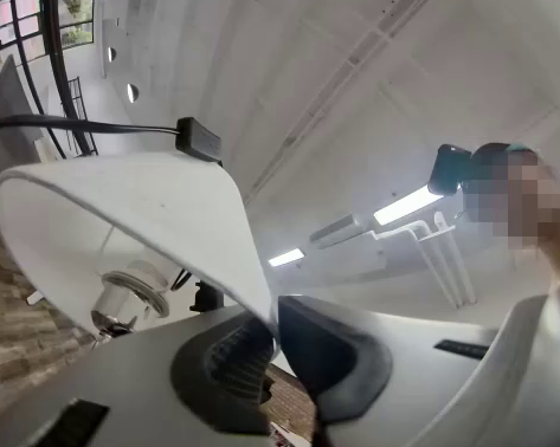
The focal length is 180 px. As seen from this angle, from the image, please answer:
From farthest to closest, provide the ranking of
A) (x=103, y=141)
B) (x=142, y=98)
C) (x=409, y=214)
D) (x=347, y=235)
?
(x=142, y=98), (x=103, y=141), (x=347, y=235), (x=409, y=214)

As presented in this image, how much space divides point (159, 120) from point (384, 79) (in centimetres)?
662.2

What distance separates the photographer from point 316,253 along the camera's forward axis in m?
2.829

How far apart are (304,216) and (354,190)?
1.131 metres

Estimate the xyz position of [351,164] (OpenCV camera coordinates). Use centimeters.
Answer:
(96.8, -77.7, 226.9)

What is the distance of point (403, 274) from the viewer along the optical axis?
7.429 ft

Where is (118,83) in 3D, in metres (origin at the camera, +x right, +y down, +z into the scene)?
(-5.459, -4.772, 3.611)

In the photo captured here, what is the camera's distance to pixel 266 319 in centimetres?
9.6

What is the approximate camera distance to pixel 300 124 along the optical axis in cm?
238.1

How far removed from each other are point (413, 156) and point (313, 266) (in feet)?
7.337

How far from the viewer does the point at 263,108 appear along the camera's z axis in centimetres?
272.9

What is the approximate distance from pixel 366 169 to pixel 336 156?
0.441 meters

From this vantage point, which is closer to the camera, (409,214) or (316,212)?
(409,214)

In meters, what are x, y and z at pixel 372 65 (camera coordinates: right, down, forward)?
(1.045, -1.673, 1.411)

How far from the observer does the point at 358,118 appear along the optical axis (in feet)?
6.157

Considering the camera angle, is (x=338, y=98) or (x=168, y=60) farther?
(x=168, y=60)

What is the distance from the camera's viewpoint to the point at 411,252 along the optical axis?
173.4 cm

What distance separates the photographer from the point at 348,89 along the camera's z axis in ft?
5.626

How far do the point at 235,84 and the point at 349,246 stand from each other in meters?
3.484

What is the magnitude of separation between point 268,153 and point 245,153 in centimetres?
63.9

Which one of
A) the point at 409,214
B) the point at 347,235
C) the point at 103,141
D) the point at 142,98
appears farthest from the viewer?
the point at 142,98

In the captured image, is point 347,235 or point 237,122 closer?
point 347,235

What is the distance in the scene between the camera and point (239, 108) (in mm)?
3024
